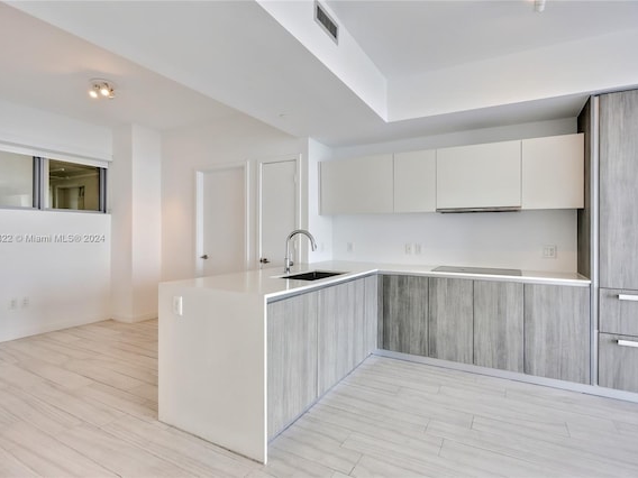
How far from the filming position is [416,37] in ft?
8.44

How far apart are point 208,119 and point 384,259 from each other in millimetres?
2869

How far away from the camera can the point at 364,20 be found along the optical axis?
7.84 ft

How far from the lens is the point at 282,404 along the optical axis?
2.01m

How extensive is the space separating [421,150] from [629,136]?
1573 millimetres

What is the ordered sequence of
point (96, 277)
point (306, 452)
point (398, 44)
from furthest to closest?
point (96, 277)
point (398, 44)
point (306, 452)

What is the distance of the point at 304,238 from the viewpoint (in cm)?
381

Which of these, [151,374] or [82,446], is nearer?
[82,446]

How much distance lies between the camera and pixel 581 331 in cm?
262

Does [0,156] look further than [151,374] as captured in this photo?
Yes

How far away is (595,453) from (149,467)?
243 centimetres

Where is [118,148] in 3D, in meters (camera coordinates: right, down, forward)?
(-2.80, -1.26, 4.79)

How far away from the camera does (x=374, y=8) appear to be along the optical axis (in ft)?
7.40

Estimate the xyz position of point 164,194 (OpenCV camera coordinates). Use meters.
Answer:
(-2.24, -0.65, 4.98)

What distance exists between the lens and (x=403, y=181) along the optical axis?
350 centimetres

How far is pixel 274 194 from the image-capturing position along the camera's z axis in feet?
13.2

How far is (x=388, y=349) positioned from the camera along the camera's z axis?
3353 millimetres

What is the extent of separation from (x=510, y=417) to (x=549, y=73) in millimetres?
2563

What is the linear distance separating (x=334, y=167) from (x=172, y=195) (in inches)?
98.3

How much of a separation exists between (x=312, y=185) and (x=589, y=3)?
2627 mm

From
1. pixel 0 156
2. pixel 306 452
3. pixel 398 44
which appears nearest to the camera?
pixel 306 452

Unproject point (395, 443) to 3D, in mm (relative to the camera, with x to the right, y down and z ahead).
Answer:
(449, 1196, 1997)
